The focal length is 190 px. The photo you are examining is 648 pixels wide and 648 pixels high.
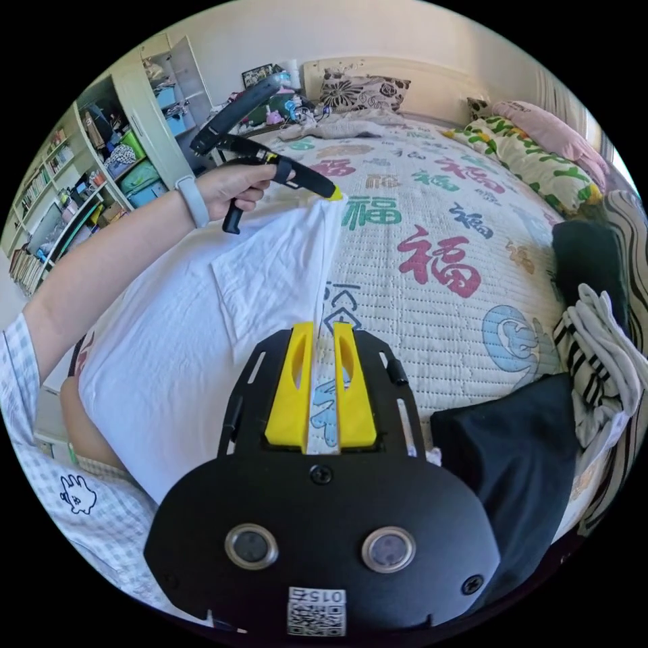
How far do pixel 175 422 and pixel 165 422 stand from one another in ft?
0.07

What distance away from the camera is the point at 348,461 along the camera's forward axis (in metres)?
0.05

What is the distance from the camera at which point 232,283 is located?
0.24 metres

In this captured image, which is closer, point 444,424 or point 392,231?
point 444,424

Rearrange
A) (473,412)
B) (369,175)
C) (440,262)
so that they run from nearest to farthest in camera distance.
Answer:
(473,412)
(440,262)
(369,175)

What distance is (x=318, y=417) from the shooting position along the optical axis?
0.526 ft

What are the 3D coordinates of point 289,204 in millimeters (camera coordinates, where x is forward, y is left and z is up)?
(297, 63, 223)

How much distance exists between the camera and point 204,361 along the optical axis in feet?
0.66

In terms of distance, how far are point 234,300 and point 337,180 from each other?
0.33 meters

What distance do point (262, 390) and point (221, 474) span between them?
0.04 metres

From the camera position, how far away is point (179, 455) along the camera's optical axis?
15.5 cm

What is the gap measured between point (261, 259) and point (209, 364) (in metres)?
0.15

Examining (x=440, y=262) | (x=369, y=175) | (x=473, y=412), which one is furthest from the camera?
(x=369, y=175)

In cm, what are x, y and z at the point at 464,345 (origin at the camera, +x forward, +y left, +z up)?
(16.2, -14.3, -1.8)

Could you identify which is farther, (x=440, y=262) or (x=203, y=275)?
(x=203, y=275)

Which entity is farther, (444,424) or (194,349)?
(194,349)

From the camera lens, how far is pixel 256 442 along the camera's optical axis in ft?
0.18

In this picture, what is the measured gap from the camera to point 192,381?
0.19 meters

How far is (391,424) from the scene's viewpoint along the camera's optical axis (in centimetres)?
6.2

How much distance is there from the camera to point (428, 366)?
0.530ft

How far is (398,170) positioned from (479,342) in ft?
1.38

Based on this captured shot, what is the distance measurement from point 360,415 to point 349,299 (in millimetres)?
155

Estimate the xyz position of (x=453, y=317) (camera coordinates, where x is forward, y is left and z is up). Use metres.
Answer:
(0.175, -0.138, 0.011)
